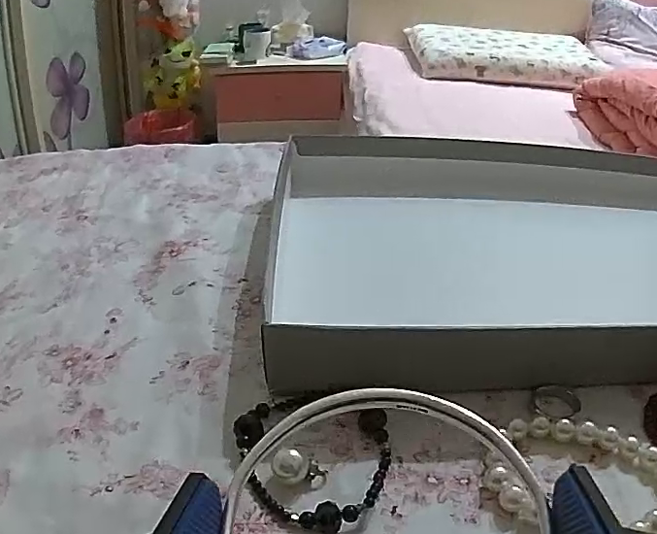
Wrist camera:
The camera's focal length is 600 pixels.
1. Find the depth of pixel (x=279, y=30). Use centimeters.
208.0
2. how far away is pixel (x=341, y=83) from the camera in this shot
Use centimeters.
198.8
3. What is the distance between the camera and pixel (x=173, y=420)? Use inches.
8.9
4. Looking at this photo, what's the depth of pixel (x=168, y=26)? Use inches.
79.2
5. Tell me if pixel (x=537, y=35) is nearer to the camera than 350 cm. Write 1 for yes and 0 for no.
1
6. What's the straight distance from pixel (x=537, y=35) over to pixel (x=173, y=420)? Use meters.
2.230
